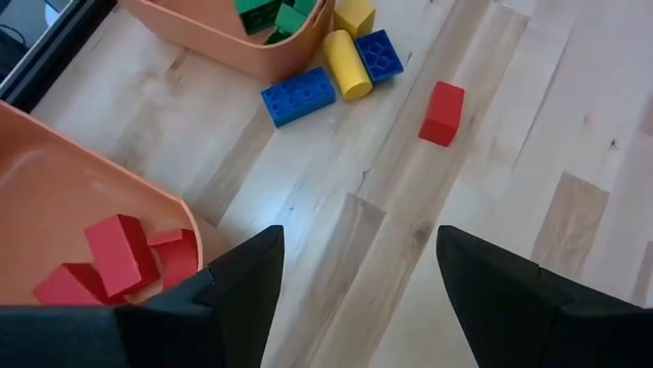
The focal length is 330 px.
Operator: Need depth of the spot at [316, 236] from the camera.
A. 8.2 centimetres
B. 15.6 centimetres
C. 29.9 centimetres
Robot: C
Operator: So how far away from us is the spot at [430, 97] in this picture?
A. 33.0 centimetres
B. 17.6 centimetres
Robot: A
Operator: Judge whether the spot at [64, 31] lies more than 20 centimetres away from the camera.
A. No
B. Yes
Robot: B
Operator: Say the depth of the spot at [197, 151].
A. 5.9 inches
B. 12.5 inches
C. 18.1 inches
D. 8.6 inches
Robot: B
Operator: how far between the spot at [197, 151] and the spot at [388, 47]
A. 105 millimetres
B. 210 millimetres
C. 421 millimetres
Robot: B
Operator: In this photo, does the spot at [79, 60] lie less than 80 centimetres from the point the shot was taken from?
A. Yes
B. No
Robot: A
